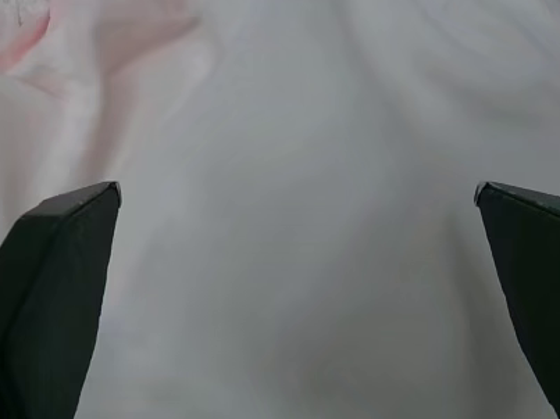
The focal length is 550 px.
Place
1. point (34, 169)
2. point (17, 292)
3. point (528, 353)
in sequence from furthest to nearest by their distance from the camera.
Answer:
point (34, 169) > point (528, 353) > point (17, 292)

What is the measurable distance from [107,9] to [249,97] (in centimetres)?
6.3

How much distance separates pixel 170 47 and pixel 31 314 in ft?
0.43

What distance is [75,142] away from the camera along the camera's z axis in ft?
0.49

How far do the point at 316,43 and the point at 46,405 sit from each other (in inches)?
5.00

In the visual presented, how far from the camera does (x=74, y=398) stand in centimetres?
7.8

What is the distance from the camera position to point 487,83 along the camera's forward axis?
0.502 feet

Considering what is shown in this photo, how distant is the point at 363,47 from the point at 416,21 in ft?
0.06

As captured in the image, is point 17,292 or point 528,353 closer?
point 17,292

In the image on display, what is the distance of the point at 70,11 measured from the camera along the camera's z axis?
17.8cm

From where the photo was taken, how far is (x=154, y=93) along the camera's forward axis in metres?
0.17

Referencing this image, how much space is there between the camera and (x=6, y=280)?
0.07 meters

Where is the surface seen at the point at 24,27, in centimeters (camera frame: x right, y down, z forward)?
(-9.2, -6.6, 18.7)

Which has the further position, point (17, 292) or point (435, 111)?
point (435, 111)

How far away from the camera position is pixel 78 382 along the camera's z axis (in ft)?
0.26

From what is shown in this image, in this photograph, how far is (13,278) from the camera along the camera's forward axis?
0.213 feet

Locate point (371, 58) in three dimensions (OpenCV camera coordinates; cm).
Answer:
(2.7, -4.4, 16.0)

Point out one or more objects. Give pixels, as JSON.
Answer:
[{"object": "shorts", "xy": [289, 117]}]
